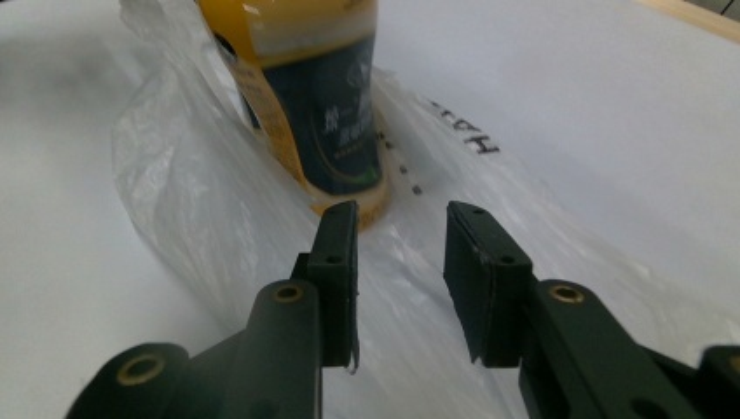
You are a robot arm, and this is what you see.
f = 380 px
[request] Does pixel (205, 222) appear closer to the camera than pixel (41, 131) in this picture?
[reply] Yes
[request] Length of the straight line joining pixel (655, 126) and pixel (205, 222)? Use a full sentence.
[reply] In the real scene, pixel (655, 126) and pixel (205, 222) are separated by 28.5 cm, point to point.
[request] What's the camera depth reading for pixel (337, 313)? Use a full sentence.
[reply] In camera coordinates, pixel (337, 313) has a depth of 7.6 cm.
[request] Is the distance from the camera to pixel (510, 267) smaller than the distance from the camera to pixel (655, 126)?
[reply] Yes
